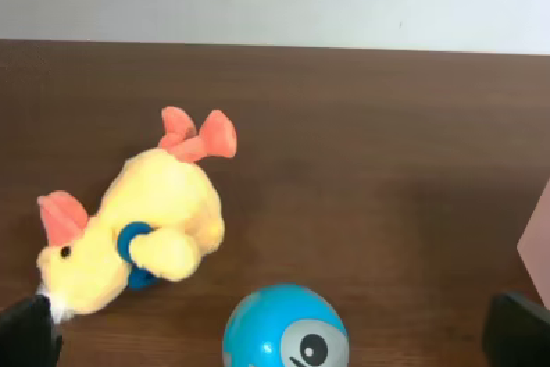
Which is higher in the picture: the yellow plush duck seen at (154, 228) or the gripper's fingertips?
the yellow plush duck seen at (154, 228)
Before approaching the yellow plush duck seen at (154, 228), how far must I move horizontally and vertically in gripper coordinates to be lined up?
left: 6.9 cm / down: 7.8 cm
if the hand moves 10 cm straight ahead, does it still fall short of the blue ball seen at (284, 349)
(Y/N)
N
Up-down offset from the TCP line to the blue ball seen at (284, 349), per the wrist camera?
down: 8.1 cm
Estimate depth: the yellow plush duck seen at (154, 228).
26.0 cm
